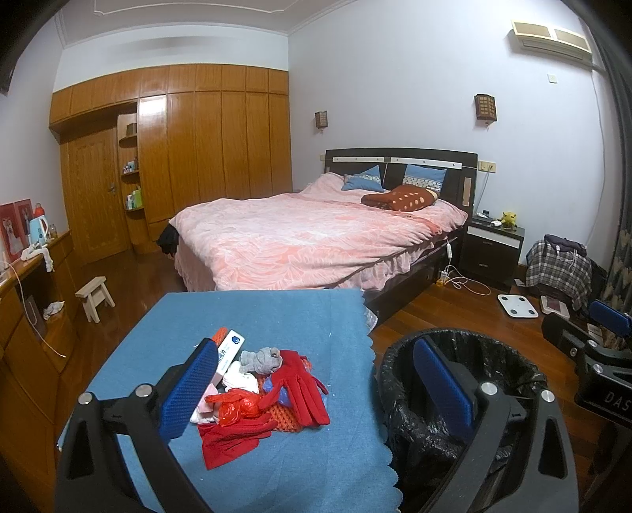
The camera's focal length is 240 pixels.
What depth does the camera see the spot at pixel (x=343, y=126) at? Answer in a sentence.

The spot at pixel (x=343, y=126) sits 2.66 m from the camera.

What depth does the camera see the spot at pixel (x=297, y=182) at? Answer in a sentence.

The spot at pixel (x=297, y=182) sits 3.67 m from the camera.

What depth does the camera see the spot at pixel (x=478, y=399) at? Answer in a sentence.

The spot at pixel (x=478, y=399) sits 0.06 m from the camera.

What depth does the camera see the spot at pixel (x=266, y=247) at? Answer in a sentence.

The spot at pixel (x=266, y=247) sits 0.90 m from the camera.

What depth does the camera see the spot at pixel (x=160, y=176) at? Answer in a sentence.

The spot at pixel (x=160, y=176) sits 2.42 m from the camera.

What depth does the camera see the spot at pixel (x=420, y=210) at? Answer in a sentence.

The spot at pixel (x=420, y=210) sits 1.67 m from the camera.

